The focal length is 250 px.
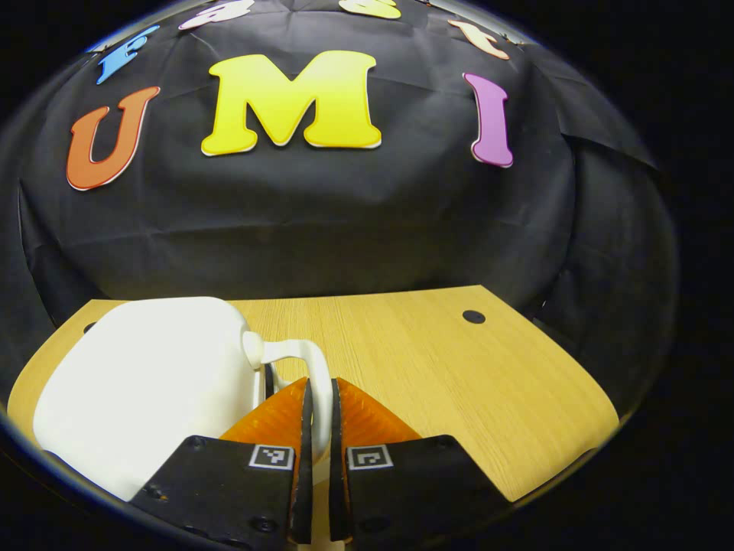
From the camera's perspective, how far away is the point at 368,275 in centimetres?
52.7

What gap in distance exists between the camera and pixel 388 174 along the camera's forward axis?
42.6 centimetres

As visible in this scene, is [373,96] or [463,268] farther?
[463,268]

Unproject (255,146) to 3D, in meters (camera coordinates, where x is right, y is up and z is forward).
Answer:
(-0.186, 0.263, 0.340)

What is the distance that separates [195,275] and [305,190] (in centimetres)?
30.5

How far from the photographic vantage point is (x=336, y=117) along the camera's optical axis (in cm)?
35.2

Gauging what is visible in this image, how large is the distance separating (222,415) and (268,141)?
1.469ft

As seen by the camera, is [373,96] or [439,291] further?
[439,291]

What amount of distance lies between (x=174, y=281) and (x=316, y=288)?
32.3cm

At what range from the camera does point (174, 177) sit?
312mm

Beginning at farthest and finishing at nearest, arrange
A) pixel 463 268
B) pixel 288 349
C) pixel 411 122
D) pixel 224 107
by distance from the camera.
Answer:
pixel 463 268
pixel 411 122
pixel 224 107
pixel 288 349

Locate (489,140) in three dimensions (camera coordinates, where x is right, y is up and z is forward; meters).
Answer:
(0.302, 0.349, 0.428)

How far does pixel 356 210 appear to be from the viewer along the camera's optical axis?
44.6cm

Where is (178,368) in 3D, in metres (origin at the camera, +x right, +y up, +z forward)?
(-0.104, -0.061, 0.097)

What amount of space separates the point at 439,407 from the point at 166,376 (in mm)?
329

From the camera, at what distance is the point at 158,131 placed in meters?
0.253

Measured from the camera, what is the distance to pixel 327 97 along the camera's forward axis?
0.327 metres

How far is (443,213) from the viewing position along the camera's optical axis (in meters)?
0.494

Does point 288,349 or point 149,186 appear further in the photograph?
point 149,186

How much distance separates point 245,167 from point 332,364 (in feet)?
1.356

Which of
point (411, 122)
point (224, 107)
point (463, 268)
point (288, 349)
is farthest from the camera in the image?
point (463, 268)

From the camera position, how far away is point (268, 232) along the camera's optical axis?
16.59 inches

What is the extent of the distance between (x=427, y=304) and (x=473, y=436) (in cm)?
35.5
